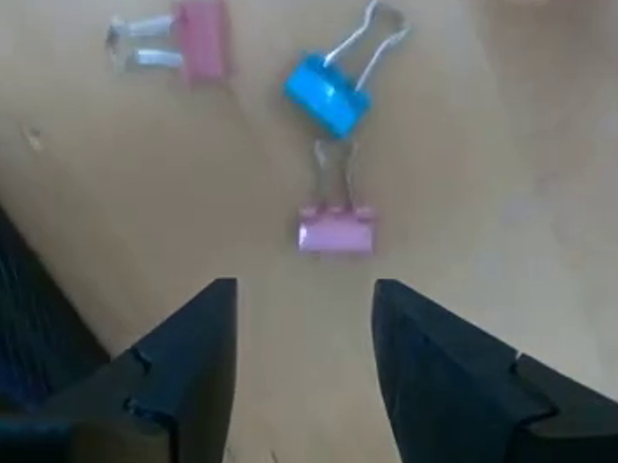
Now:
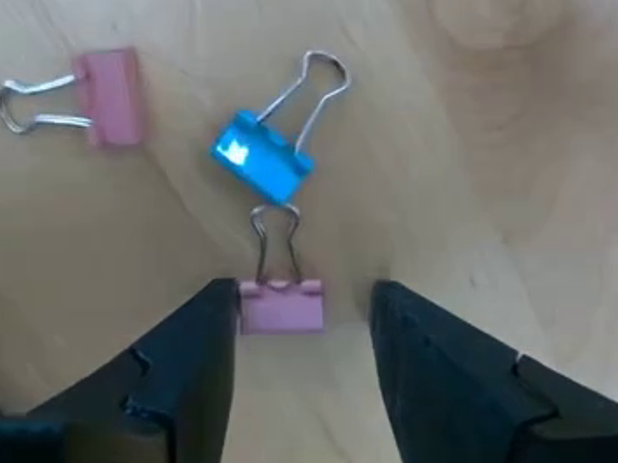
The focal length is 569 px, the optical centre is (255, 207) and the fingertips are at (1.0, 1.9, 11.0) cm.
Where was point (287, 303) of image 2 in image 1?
[340, 227]
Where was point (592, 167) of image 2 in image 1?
out of view
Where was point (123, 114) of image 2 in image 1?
[211, 53]
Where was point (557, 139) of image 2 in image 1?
[589, 89]
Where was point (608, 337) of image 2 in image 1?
out of view
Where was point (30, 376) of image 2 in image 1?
[115, 295]
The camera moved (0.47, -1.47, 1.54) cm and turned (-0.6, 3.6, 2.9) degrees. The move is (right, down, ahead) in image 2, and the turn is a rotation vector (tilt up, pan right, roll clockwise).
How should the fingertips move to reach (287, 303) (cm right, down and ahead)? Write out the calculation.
In image 1: (340, 227)
Lens distortion: small
With the camera's turn undone = (340, 227) rotated by (0.6, -3.6, -2.9) degrees = (304, 218)
Disparity in y = 218 − 303 = -85 px
Pixels from centre = 218 − 207 = 11 px
Depth = (focal length × move down − pixels from centre × move ahead) / disparity = (569 × (-1.47) − 11 × 1.54) / (-85) = (-836.43 − 16.94) / (-85) = -853.37 / (-85) = 10.0 cm
Right of the camera = (x − centre x) × depth / focal length = (287 − 255) × 10.0 / 569 = 0.6 cm
Down from the camera = (y − centre y) × depth / focal length = (303 − 207) × 10.0 / 569 = 1.7 cm
Offset = (right, down, depth) − fingertips = (0.6, 1.7, 10.0) − (1.0, 1.9, 11.0) = (-0.4, -0.2, -1.0) cm
If I closed now, would that point be between the fingertips? yes
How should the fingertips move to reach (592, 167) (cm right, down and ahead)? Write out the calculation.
In image 1: out of view, so can't triangulate
Depth by eye ≈ 9.3 cm
Right of the camera = (x − centre x) × depth / focal length = (592 − 255) × 9.3 / 569 = 5.5 cm
Down from the camera = (y − centre y) × depth / focal length = (167 − 207) × 9.3 / 569 = -0.7 cm
Offset = (right, down, depth) − fingertips = (5.5, -0.7, 9.3) − (1.0, 1.9, 11.0) = (4.5, -2.6, -1.7) cm
If I closed now, would that point be between the fingertips? no
